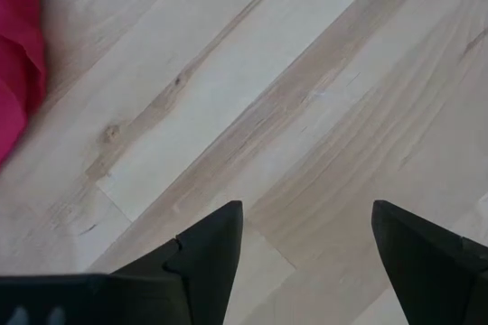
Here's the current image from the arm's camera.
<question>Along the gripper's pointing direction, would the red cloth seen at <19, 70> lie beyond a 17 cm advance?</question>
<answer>no</answer>
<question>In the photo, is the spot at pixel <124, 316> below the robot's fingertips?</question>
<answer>Yes.</answer>
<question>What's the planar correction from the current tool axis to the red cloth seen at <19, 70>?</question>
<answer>The alignment correction needed for the red cloth seen at <19, 70> in the end effector's frame is 17.0 cm to the left and 4.9 cm up.</answer>
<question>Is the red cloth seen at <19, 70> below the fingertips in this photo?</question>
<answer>No.</answer>
